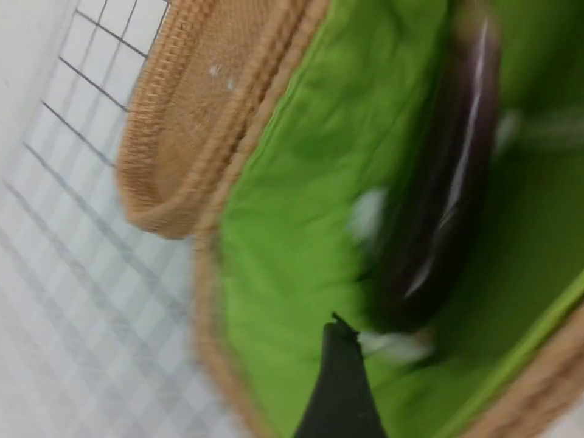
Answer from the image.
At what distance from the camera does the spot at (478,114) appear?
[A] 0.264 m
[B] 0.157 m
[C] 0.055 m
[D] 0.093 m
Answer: A
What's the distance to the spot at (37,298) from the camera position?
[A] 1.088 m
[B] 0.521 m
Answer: B
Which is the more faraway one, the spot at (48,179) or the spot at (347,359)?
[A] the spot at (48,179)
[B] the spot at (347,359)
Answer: A
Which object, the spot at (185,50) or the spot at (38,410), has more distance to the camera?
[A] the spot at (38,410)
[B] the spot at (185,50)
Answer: A
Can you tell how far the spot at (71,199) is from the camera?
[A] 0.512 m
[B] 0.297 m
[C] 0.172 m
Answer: A
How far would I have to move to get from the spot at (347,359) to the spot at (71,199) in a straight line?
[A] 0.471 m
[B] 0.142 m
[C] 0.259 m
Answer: A
